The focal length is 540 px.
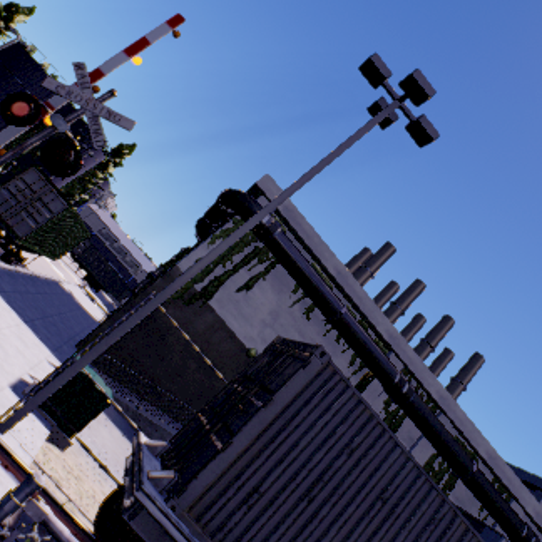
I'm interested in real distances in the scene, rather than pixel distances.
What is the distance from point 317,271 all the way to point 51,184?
12.2m

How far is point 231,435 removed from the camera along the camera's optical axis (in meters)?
7.80

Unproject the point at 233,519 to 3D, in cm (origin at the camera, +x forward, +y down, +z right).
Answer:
(750, 302, -37)

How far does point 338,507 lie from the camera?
7.84 metres

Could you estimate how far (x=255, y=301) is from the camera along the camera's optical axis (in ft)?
84.7

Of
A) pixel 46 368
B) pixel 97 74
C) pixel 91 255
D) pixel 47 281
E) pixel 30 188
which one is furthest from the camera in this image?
pixel 91 255

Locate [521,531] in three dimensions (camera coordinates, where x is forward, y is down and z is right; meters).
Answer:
(26.66, 12.34, 12.27)

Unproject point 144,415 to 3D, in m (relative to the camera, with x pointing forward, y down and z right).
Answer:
(21.27, 4.91, -4.25)

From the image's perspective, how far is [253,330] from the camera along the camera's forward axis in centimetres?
2576

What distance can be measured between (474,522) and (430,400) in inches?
288

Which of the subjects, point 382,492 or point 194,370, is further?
point 194,370

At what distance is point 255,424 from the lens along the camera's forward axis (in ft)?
24.8

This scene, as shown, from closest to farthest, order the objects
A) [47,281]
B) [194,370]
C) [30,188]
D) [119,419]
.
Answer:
[119,419]
[30,188]
[194,370]
[47,281]

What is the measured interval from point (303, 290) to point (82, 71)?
15.4m

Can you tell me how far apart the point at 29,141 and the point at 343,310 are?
1644 centimetres

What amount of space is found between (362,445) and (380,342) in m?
19.7

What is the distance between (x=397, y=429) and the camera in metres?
26.8

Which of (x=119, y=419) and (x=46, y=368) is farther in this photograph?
(x=119, y=419)

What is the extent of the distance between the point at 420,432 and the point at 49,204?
65.4ft

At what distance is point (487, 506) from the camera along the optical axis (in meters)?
26.6

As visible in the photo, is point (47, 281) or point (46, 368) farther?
point (47, 281)

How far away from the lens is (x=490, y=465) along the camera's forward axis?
89.2 feet

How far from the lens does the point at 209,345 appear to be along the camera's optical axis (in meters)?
25.3
